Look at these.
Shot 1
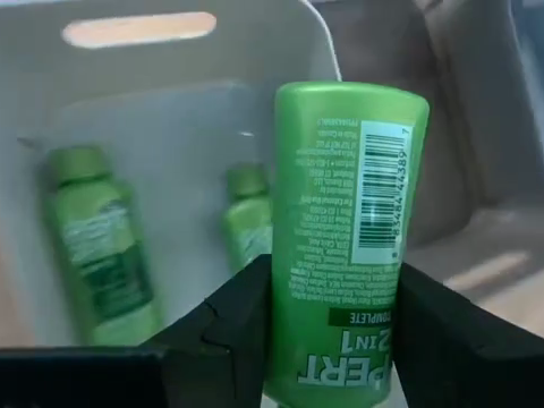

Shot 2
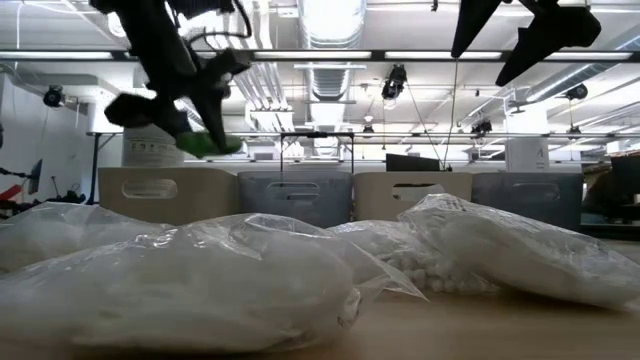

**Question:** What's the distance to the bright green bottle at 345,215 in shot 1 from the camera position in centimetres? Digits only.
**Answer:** 7.7

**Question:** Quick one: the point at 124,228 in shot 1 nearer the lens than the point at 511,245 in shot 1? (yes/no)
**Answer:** Yes

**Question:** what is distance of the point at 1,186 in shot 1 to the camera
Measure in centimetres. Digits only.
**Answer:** 15.2

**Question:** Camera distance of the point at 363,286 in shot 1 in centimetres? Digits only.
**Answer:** 7.8

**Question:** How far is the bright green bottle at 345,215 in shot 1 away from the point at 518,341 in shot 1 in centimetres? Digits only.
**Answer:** 3.8

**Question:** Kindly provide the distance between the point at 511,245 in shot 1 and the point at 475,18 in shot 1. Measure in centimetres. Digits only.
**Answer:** 14.2

